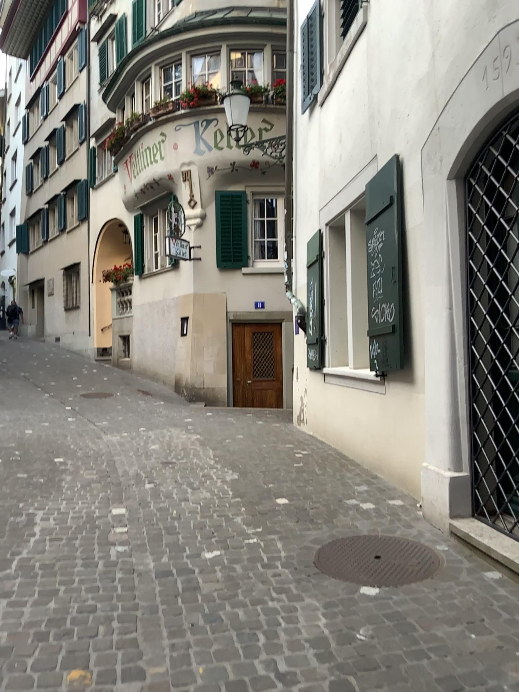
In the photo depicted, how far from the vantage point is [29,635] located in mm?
2445

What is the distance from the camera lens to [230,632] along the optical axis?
249 cm

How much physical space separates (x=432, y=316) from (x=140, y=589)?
248 cm

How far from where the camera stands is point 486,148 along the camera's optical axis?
3381 mm

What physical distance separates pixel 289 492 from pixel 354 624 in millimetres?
2014

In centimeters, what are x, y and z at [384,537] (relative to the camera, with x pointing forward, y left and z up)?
(358, -78, -124)

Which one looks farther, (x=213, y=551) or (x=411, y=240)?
(x=411, y=240)

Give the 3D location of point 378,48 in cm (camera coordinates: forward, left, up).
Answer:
(483, -101, 244)

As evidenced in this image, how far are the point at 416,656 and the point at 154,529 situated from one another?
198cm

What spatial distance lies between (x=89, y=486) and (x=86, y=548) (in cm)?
134

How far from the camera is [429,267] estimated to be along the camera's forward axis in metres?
3.93

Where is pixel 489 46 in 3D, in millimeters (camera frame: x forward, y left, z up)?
(3084, -1239, 1570)

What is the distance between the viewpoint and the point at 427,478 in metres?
3.85

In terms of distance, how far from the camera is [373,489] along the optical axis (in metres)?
4.58

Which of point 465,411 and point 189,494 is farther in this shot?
point 189,494

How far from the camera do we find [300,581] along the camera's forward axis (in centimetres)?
301

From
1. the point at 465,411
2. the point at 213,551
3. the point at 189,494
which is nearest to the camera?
the point at 213,551

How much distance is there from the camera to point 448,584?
2930 millimetres

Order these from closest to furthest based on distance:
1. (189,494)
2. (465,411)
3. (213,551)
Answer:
(213,551) < (465,411) < (189,494)

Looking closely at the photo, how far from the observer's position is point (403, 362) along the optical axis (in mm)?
4801

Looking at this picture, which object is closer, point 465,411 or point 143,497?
point 465,411

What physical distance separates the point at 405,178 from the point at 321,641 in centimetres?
320

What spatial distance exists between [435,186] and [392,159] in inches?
34.1
